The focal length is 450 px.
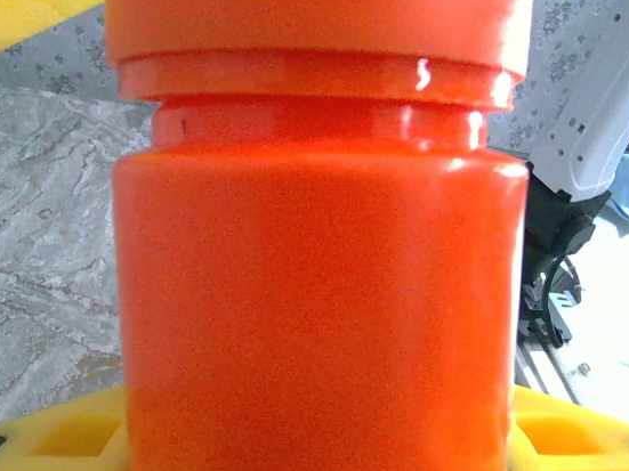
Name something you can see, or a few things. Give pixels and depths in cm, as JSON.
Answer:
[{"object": "bottle", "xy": [317, 330], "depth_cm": 4.9}]

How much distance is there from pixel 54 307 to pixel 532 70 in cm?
73.5

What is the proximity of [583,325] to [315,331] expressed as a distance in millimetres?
569

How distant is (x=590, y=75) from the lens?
37.2 cm

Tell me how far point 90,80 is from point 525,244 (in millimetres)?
626

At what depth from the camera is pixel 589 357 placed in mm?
479

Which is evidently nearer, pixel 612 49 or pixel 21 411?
pixel 21 411

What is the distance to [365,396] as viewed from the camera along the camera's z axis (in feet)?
0.17

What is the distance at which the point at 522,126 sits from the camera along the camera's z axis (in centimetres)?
77.9

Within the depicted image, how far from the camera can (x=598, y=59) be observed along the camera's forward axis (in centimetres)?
36.3

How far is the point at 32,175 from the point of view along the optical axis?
1.511 feet

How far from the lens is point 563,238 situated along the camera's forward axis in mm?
444

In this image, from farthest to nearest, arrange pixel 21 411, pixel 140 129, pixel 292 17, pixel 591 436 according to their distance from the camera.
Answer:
pixel 140 129 → pixel 21 411 → pixel 591 436 → pixel 292 17

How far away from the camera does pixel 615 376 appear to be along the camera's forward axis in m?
0.47

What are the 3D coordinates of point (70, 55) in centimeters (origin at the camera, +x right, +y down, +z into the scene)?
(-34.4, -25.4, 61.8)

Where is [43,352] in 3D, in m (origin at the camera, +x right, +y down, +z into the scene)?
(-0.202, 0.088, 0.332)

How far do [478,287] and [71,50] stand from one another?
718mm

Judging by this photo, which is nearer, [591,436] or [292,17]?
[292,17]
